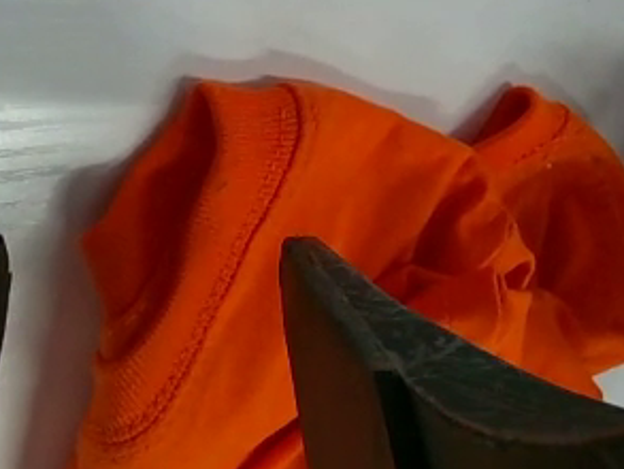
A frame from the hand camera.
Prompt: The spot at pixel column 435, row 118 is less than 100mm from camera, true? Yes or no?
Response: No

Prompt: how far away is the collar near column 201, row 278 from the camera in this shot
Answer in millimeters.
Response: 164

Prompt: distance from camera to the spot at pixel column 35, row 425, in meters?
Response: 0.180

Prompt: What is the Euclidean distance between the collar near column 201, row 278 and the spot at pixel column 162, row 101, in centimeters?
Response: 3.6

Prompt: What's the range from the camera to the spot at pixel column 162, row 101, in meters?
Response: 0.153

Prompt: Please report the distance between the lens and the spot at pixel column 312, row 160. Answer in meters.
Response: 0.178

